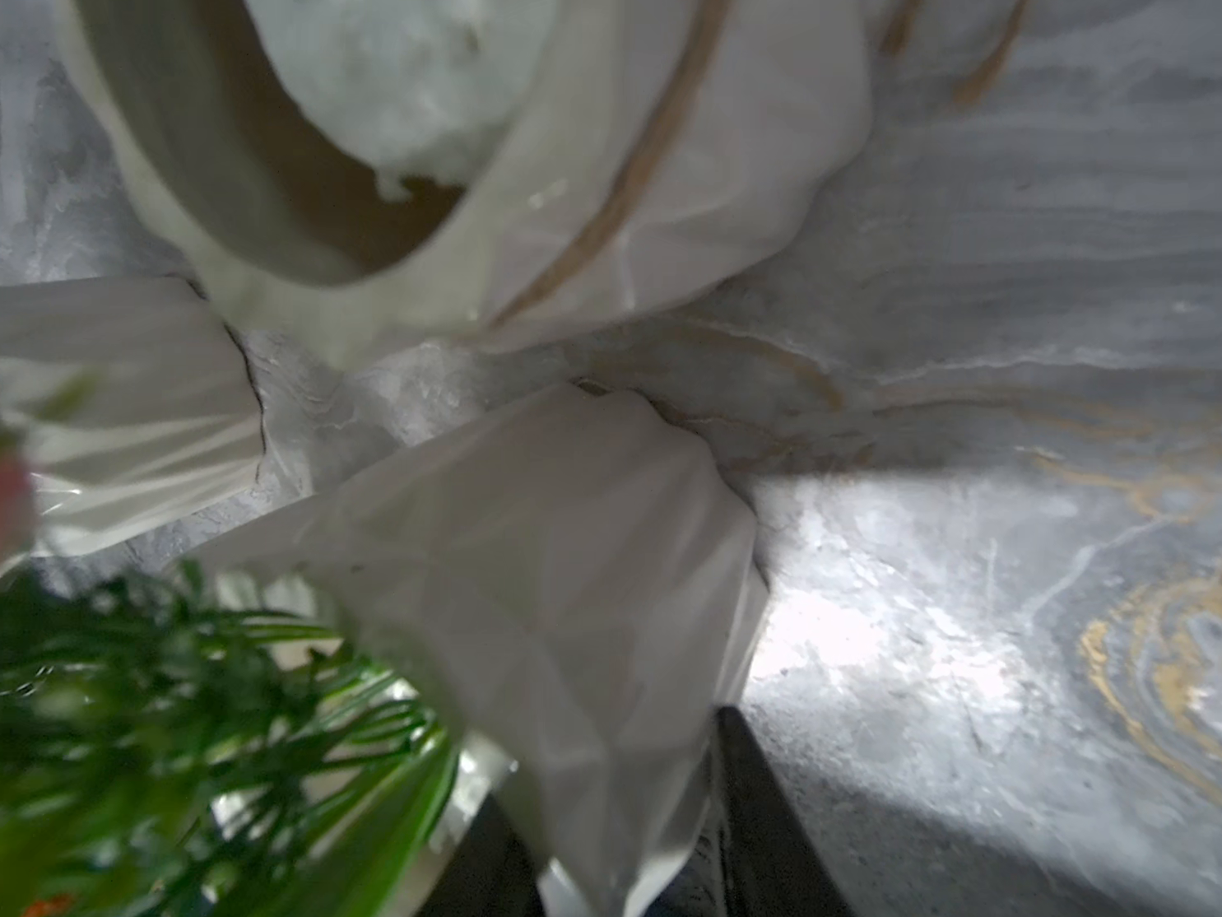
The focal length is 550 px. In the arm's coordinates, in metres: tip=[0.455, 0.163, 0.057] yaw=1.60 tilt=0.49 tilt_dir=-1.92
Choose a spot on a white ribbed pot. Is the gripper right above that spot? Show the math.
White ribbed pot: at (99, 368)
Where the gripper would land: (727, 603)
Error right in the image: about -0.199 m
Error up in the image: about 0.042 m
Image right, in the arm's axes = (cos(yaw), sin(yaw)) = (cos(1.60), sin(1.60)) = (-0.029, 1.000)
Image up, in the arm's axes = (-sin(yaw), cos(yaw)) = (-1.000, -0.029)
Move = error right * image right + error up * image up = -0.199 * (-0.029, 1.000) + 0.042 * (-1.000, -0.029) = (-0.036, -0.200) m
Target = tip + move = (0.455, 0.163) + (-0.036, -0.200) = (0.419, -0.037) m
Length of the move = sqrt((-0.036)^2 + (-0.200)^2) = 0.203 m
Lined up (within 0.02 m)? 0.203 >= 0.02, so no
